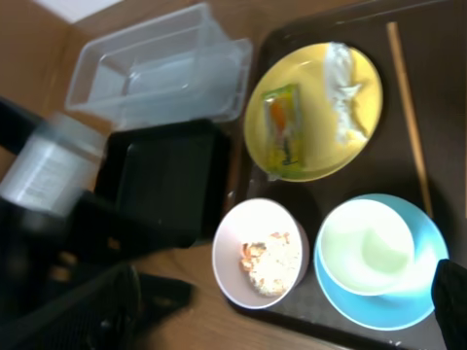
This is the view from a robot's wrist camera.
1. How much should the hand move in the plane at right angles to the fingers to point right at the blue bowl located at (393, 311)?
That's 4.1 inches right and 6.5 inches down.
2. How far off is the white cup from the hand's fingertips?
It's 9.8 inches.
3. Project the fingertip-to-blue bowl vector onto the approach axis: how long is it?
Roughly 5.5 inches ahead of the tips.
